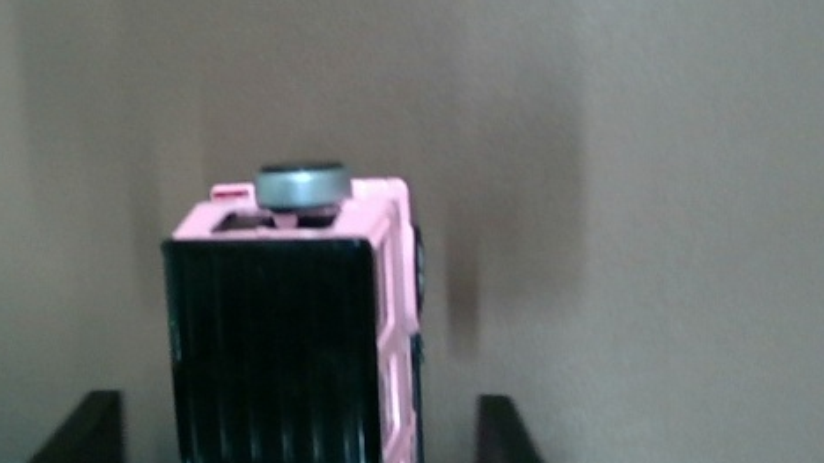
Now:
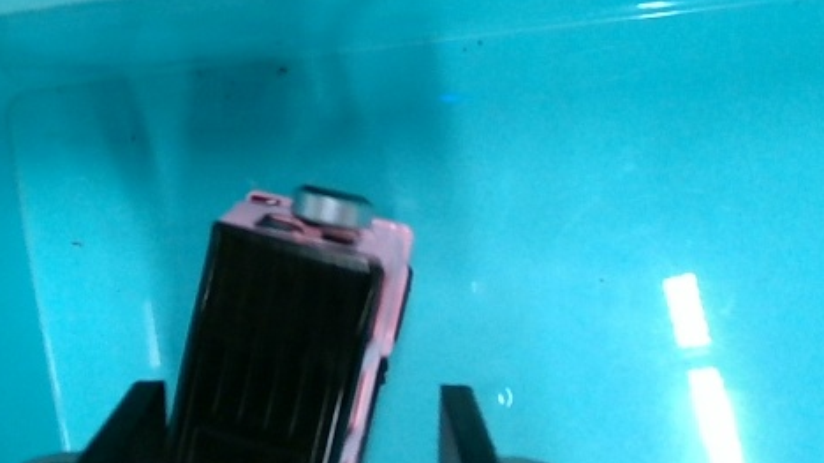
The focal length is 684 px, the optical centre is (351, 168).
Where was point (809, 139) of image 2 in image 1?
out of view
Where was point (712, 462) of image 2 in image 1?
out of view
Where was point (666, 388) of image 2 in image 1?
out of view
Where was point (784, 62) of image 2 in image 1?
out of view
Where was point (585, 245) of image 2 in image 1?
out of view
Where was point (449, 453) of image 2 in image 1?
on the gripper
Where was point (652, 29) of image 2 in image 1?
out of view
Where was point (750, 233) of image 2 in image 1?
out of view
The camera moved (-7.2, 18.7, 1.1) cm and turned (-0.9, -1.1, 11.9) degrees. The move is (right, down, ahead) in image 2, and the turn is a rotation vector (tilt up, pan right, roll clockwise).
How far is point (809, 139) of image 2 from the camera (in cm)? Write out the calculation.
Same point in image 1: out of view, so can't triangulate
Depth by eye: about 18.2 cm
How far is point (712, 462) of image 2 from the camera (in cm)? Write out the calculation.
Same point in image 1: out of view, so can't triangulate
Depth by eye: about 19.8 cm
